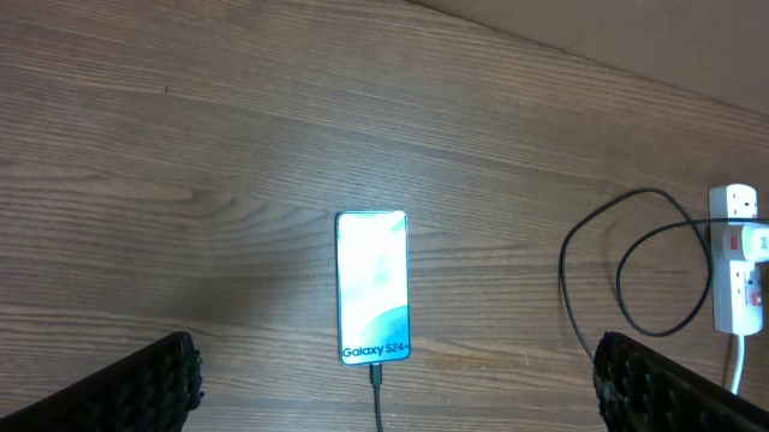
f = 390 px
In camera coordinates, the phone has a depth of 411 millimeters.
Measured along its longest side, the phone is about 157 millimeters.
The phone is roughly 74 millimeters across.
